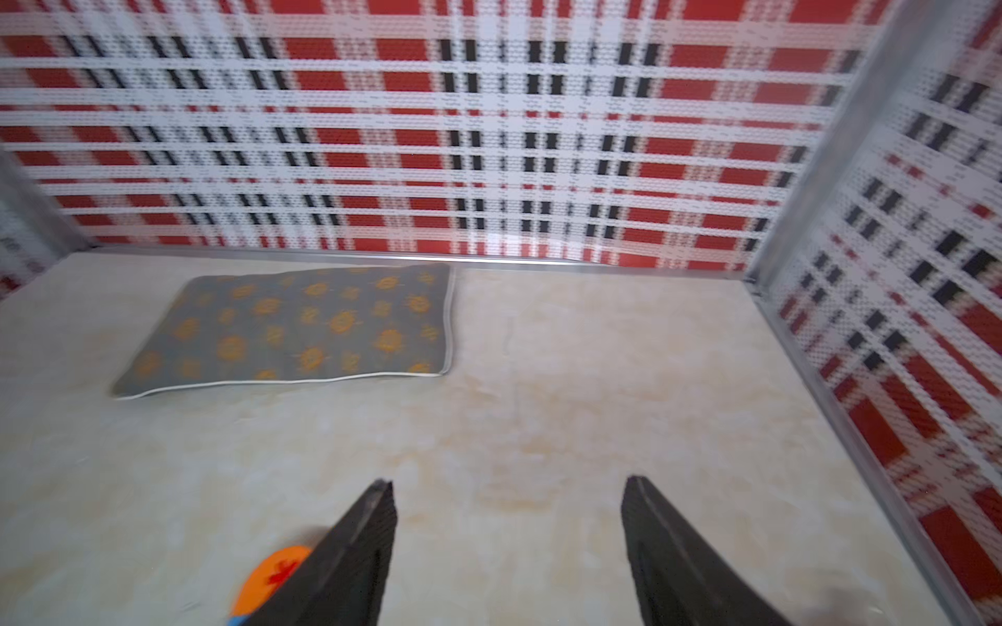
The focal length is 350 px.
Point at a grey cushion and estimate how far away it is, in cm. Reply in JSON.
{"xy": [293, 325], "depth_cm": 41.0}
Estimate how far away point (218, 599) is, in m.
0.281
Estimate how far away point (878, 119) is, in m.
0.416
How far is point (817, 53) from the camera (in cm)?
40.6
